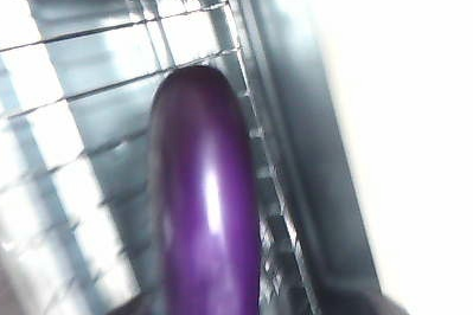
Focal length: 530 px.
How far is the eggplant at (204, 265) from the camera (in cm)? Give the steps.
Real size ~ 4.5 cm
Edge pixels: (159, 269), (261, 262)
Apparent size = sqrt((261 - 159)**2 + (269 - 262)**2) = 102 px
Depth = focal length * real size / apparent size = 530 * 4.5 / 102 = 23.4 cm
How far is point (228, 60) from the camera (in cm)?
33.4
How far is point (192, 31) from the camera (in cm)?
30.9
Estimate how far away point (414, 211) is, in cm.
16.7
